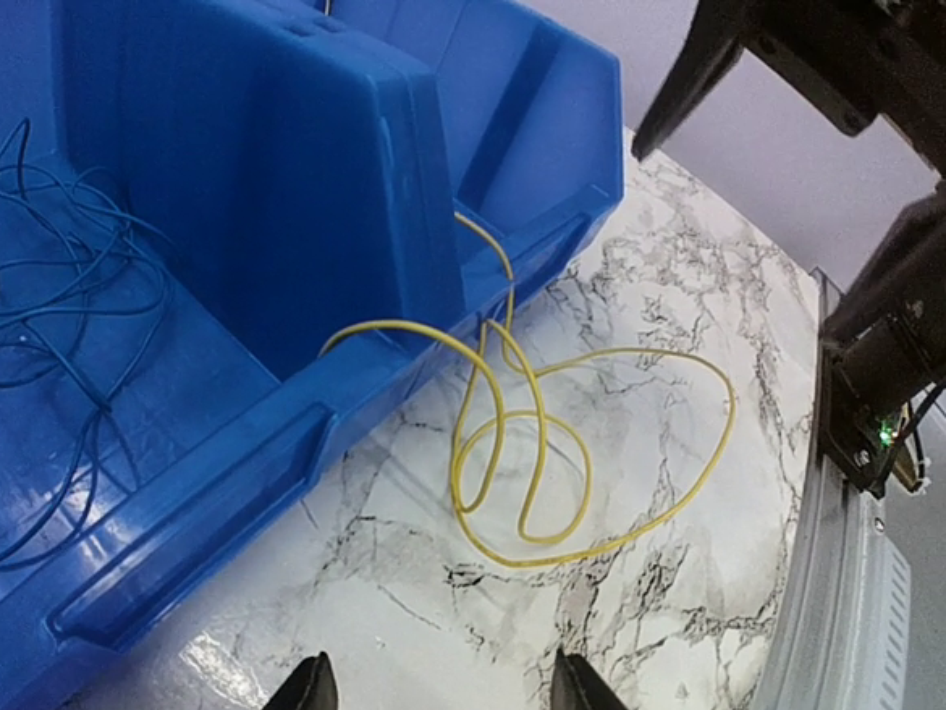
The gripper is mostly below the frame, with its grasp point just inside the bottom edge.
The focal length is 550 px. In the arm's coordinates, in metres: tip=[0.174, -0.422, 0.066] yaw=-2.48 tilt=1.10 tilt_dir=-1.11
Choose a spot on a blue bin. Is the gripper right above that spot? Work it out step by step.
Blue bin: pixel (304, 149)
Spot straight below the gripper: (374, 703)
Offset right in the image ≈ -0.045 m
Offset up in the image ≈ 0.106 m
Image right, in the arm's axes = (cos(yaw), sin(yaw)) = (cos(-2.48), sin(-2.48)) = (-0.789, -0.614)
Image up, in the arm's axes = (-sin(yaw), cos(yaw)) = (0.614, -0.789)
Move = offset right × image right + offset up × image up = -0.045 × (-0.789, -0.614) + 0.106 × (0.614, -0.789) = (0.101, -0.056) m
New position = tip + move = (0.174, -0.422) + (0.101, -0.056) = (0.275, -0.478) m
Length of the move = √(0.101² + (-0.056)²) = 0.115 m
Lined up (within 0.02 m)? 0.115 ≥ 0.02, so no
